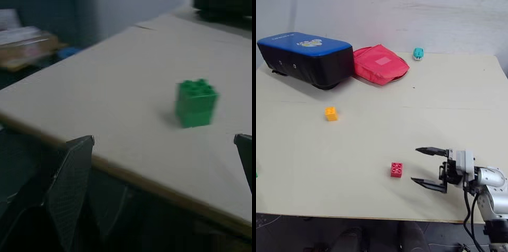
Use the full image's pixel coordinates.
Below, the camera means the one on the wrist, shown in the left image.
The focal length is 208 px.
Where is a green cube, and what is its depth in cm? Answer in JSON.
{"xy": [196, 103], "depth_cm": 19.2}
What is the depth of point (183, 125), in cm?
21.3
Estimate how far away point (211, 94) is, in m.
0.190
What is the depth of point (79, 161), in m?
0.082
